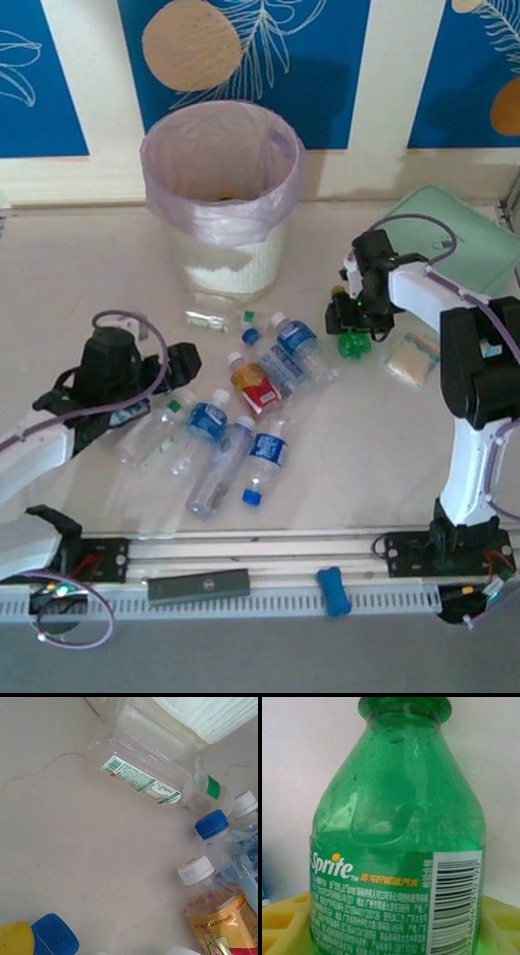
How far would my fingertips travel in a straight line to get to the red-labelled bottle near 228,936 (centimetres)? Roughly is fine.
About 13 centimeters
